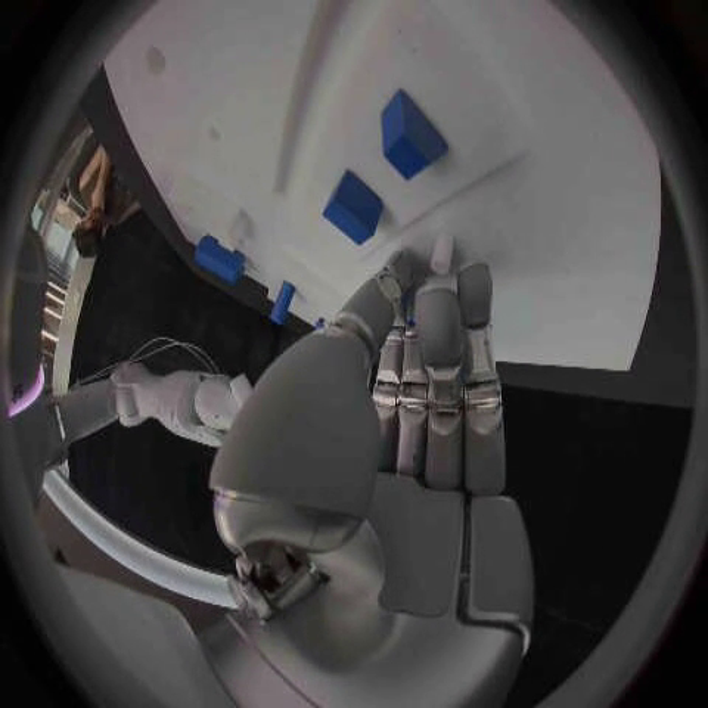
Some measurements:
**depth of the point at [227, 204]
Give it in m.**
0.123 m

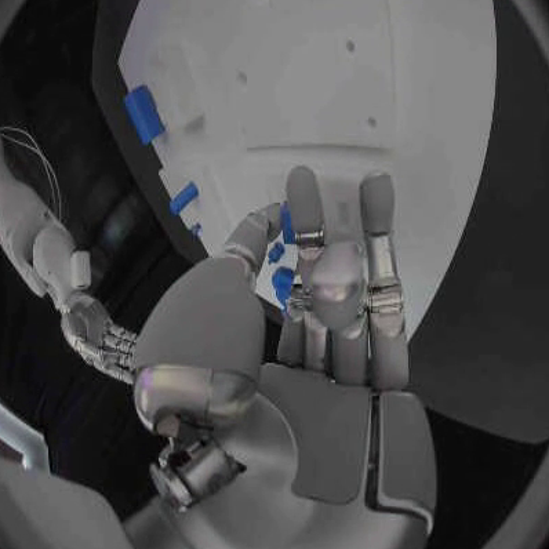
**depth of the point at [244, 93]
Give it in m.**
0.098 m

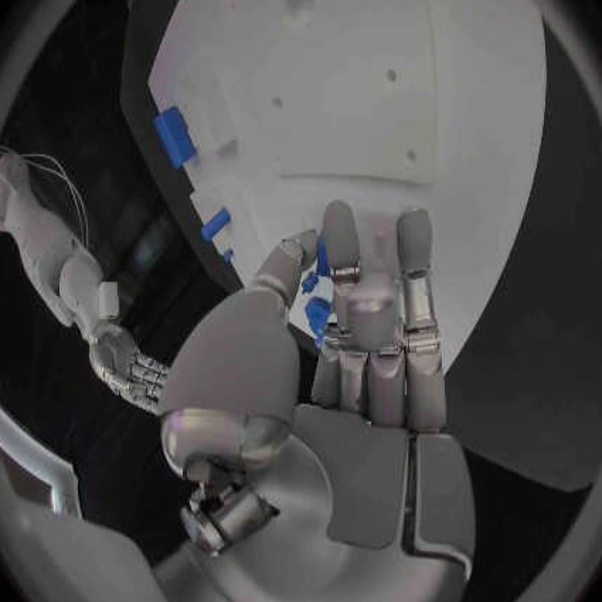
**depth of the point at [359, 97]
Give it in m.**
0.067 m

